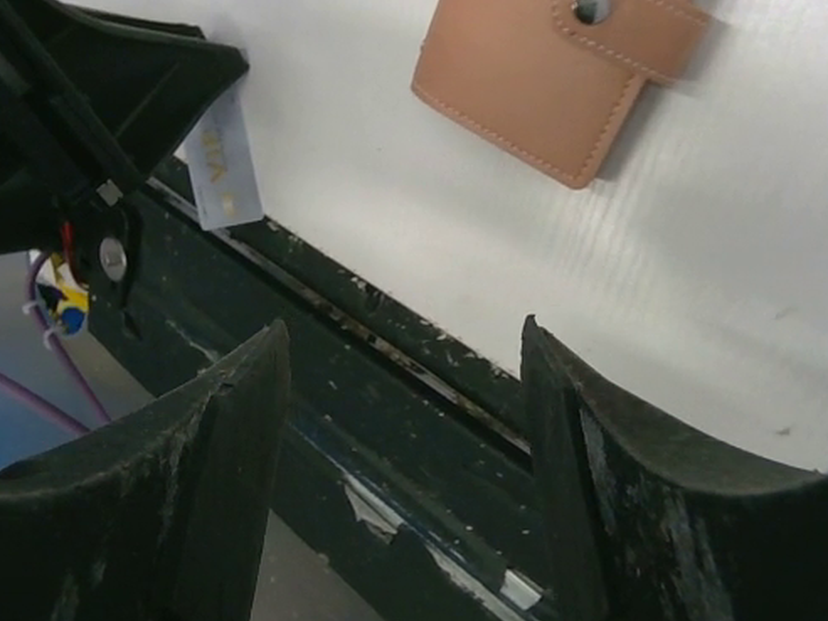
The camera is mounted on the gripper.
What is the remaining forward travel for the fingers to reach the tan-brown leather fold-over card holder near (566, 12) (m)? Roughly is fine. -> 0.09 m
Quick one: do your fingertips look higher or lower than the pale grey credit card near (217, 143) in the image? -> lower
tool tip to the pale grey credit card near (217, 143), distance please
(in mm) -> 223 mm
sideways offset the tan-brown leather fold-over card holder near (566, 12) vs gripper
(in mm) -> 44 mm right
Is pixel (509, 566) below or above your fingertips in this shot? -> below
